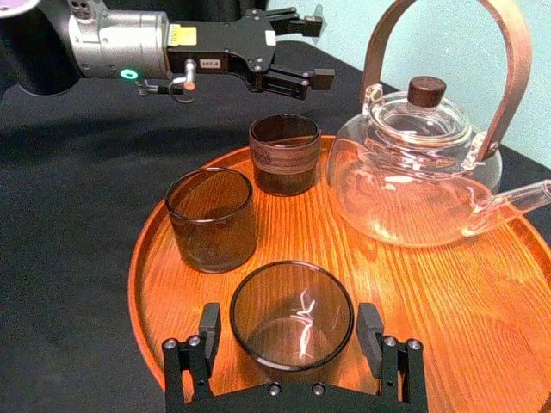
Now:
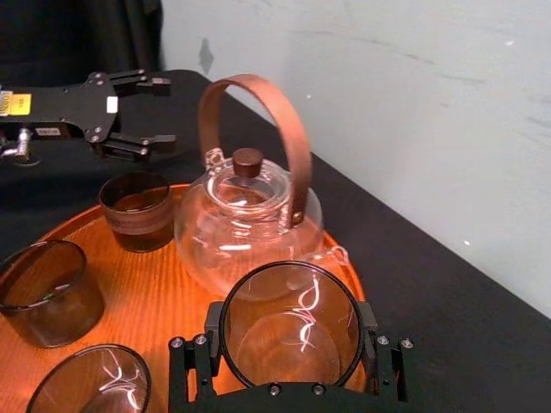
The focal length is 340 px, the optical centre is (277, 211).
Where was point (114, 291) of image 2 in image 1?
[262, 229]
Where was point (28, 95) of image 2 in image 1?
[194, 28]
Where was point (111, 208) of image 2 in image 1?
[264, 143]
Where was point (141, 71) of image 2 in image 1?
[293, 9]
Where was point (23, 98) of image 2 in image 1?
[190, 30]
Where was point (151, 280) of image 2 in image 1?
[298, 221]
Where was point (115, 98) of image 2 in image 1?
[273, 32]
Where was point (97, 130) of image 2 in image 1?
[259, 60]
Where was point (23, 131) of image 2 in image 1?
[189, 61]
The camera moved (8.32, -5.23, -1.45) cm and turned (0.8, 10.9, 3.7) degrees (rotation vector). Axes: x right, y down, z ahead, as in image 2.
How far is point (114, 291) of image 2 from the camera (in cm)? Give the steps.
Match in image 1: (262, 229)
Lens distortion: small
Corrected for the turn = (262, 229) rotated by (-0.8, -10.9, -3.7) degrees = (197, 237)
Shift in x = 197 - 114 = 83 px
Pixels from centre = 197 - 277 = -80 px
Depth = (focal length · move right - pixels from centre · move ahead) / shift = (340 · 8.32 - (-80) · (-1.45)) / 83 = (2828.8 - 116) / 83 = 2712.8 / 83 = 32.7 cm
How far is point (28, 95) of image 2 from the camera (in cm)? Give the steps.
Match in image 1: (194, 28)
Lens distortion: small
Corrected for the turn = (194, 28) rotated by (-0.8, -10.9, -3.7) degrees = (110, 29)
Shift in x = 110 - 28 = 82 px
Pixels from centre = 110 - 277 = -167 px
Depth = (focal length · move right - pixels from centre · move ahead) / shift = (340 · 8.32 - (-167) · (-1.45)) / 82 = (2828.8 - 242.15) / 82 = 2586.65 / 82 = 31.5 cm
